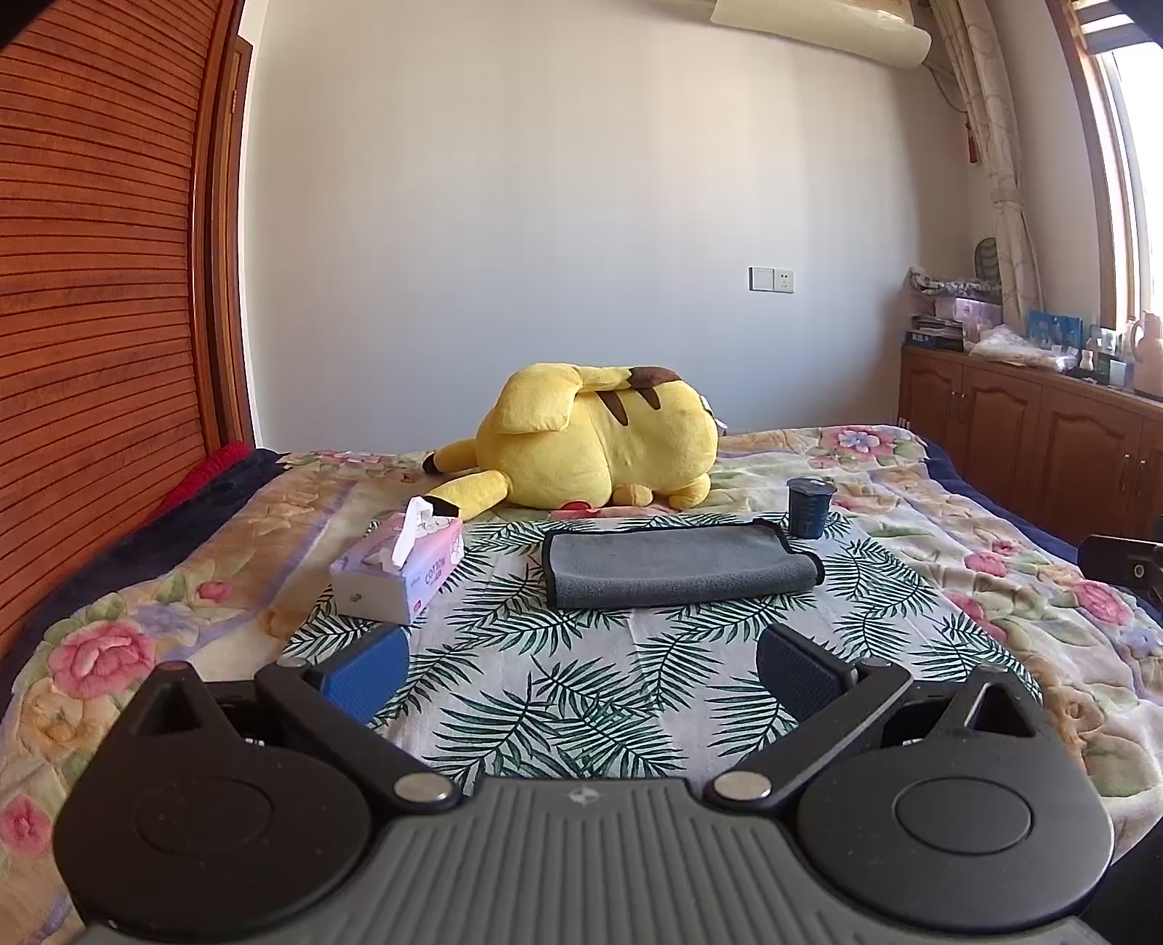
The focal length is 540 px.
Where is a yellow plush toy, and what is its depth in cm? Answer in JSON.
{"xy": [592, 448], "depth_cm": 79.4}
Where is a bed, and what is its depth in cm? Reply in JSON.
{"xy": [967, 524], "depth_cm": 71.8}
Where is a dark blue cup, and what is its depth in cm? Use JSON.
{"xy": [807, 507], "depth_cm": 64.0}
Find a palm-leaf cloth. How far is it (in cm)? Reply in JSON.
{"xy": [581, 698], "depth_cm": 38.2}
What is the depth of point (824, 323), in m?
1.718
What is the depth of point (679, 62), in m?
1.370
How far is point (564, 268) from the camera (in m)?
1.625
